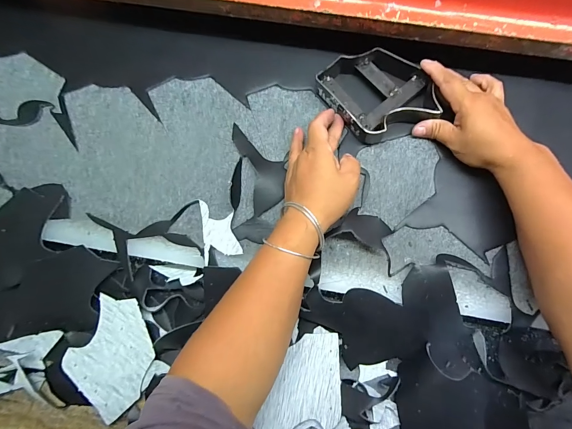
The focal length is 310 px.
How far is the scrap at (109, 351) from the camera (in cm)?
37.0
